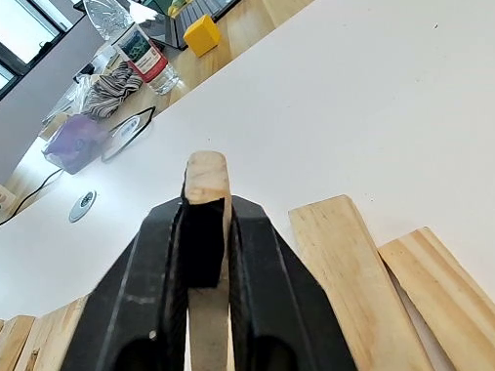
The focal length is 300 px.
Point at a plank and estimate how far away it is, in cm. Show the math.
Pixel: (468, 326)
Edge pixels: (436, 337), (491, 301)
Span in the image = √((491 - 436)² + (337 - 301)²) = 66 px
Actual span ≈ 2.4 cm
Distance from the camera = focal length × actual span / span in the image = 300 × 2.4 / 66 = 10.9 cm
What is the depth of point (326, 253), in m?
0.152
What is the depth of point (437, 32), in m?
0.222
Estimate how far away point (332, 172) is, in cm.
20.8
